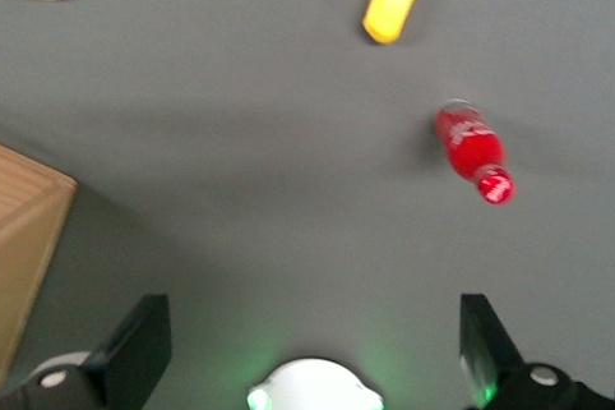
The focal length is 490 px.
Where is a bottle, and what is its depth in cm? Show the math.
Position in the image: (475, 150)
Edge pixels: (452, 164), (499, 140)
Apparent span = sqrt((499 - 452)^2 + (164 - 140)^2) = 53 px
True span: about 4.8 cm
Distance = focal length * true span / apparent span = 490 * 4.8 / 53 = 44.4 cm
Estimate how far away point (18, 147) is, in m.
0.59
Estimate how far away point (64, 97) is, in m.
0.57
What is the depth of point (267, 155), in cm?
58.9
